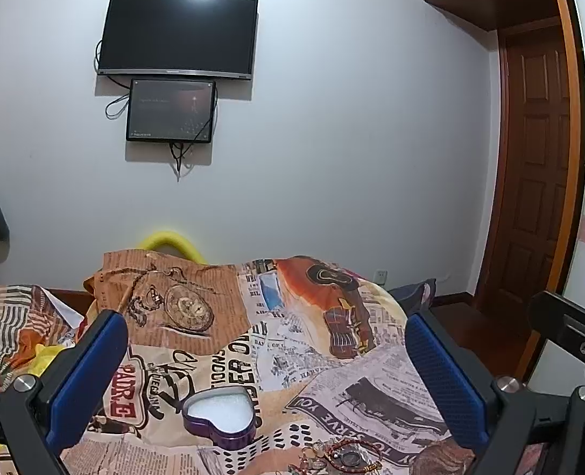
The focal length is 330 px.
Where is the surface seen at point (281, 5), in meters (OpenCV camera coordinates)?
(-0.032, -1.172, 1.380)

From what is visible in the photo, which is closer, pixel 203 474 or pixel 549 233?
pixel 203 474

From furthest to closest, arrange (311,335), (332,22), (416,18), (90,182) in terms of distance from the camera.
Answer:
(416,18), (332,22), (90,182), (311,335)

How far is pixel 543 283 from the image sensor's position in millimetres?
1547

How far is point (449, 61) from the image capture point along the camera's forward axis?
5.712 feet

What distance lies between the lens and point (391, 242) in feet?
6.257

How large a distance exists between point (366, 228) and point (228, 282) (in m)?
1.087

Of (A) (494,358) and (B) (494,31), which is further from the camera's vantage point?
(B) (494,31)

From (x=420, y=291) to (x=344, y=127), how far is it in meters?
0.975

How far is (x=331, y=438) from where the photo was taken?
0.346 meters

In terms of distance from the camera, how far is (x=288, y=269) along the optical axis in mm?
999

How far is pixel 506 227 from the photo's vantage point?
6.127 ft

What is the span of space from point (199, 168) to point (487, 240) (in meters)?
1.930

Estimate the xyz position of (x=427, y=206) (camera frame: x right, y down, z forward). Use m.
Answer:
(0.841, -0.184, 1.928)

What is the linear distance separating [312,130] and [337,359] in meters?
1.274

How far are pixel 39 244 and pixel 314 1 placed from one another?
6.284 feet

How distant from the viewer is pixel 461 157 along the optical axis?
192.6 cm

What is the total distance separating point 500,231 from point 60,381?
236.5 cm

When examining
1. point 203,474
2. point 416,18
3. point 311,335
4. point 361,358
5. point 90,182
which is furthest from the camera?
point 416,18

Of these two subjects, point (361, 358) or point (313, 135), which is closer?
point (361, 358)

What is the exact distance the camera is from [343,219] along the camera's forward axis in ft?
5.805

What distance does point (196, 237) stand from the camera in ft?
5.121

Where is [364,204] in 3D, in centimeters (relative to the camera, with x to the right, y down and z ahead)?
(39.8, -17.8, 178.8)
